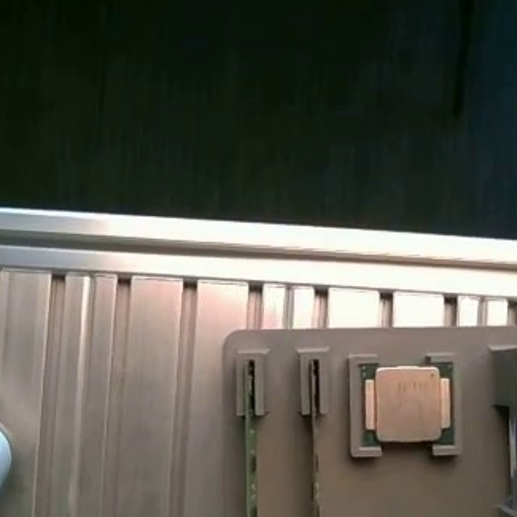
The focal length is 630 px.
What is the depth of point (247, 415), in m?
0.346
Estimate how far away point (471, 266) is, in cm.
39.0
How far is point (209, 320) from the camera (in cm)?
38.1
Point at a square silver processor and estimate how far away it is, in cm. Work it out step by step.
Pixel: (411, 403)
Opposite edges: (368, 404), (449, 404)
Span in pixels = 449 - 368 = 81 px
Physical span ~ 4.7 cm
Distance from the camera = focal length * physical span / span in pixels = 630 * 4.7 / 81 = 36.6 cm
